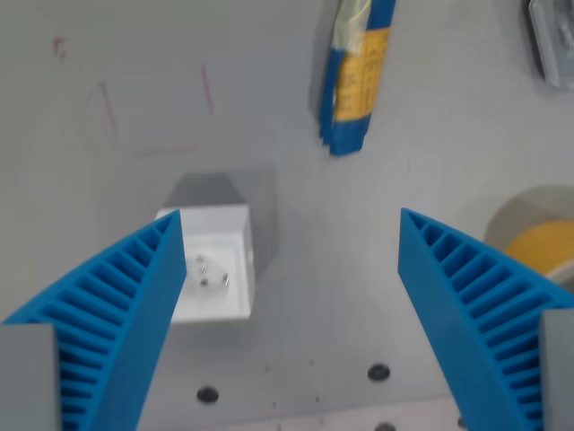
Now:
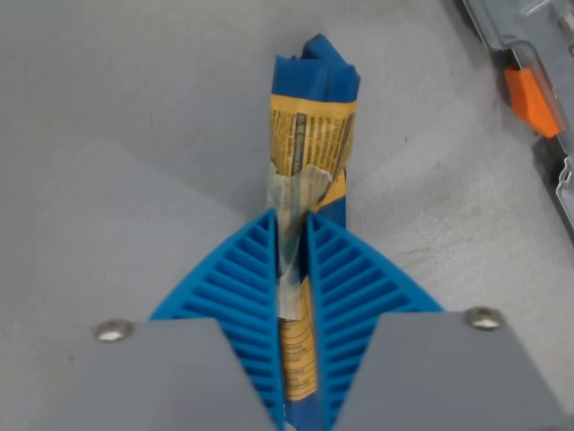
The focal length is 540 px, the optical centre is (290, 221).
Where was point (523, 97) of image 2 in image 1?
out of view
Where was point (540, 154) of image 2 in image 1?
out of view
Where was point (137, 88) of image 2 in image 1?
out of view
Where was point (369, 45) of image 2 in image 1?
out of view
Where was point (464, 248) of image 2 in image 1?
[463, 50]
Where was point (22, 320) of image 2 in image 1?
[155, 54]
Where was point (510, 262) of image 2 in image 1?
[491, 67]
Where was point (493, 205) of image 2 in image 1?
[487, 20]
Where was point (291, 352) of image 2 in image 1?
[346, 83]
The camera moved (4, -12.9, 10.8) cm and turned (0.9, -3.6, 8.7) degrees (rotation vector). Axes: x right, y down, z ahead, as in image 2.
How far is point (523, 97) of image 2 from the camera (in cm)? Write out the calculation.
In image 1: out of view, so can't triangulate
Estimated depth: about 18.7 cm
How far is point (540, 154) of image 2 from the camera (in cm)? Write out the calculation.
In image 1: out of view, so can't triangulate
Estimated depth: about 21.2 cm
